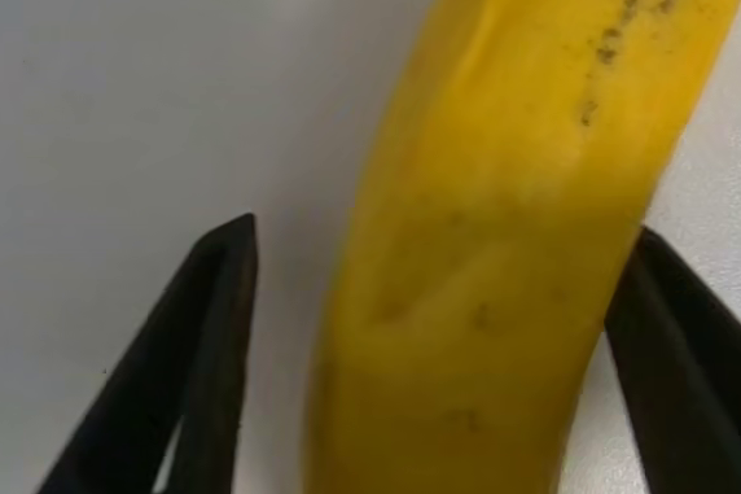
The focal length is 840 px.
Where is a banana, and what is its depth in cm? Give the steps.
Pixel: (553, 79)
Edges: (362, 189), (624, 262)
Size in pixels = sqrt((624 - 362)^2 + (262 - 189)^2) = 272 px
True size ≈ 3.4 cm
Distance = focal length * true size / size in pixels = 840 * 3.4 / 272 = 10.5 cm
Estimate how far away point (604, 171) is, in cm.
10.0
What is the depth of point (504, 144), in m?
0.099
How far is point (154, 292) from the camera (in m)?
0.140
